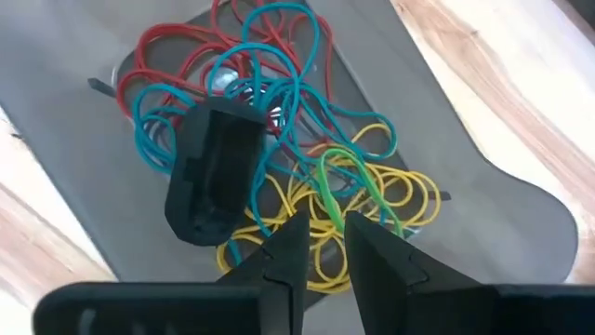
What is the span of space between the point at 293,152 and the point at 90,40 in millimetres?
127

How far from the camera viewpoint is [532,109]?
0.645 ft

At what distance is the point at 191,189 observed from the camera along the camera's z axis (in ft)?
0.44

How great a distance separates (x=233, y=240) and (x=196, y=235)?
0.03m

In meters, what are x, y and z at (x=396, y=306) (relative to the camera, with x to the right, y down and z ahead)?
(0.021, 0.029, 0.064)

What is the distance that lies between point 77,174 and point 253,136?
101mm

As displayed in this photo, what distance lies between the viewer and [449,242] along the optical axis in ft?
0.60

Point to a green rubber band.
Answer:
(346, 186)

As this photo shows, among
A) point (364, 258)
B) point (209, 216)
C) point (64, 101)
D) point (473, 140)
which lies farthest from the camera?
point (473, 140)

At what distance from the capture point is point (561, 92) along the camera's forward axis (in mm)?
200

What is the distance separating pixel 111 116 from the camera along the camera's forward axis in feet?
0.54

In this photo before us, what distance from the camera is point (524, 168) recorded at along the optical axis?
0.20 metres

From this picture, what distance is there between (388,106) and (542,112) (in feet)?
0.35

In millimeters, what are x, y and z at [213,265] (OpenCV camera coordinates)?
(-48, 54, 169)

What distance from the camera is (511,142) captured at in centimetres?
19.4

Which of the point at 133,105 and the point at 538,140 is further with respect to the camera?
the point at 538,140

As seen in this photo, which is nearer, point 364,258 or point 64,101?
point 364,258

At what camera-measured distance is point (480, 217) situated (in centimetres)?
18.7
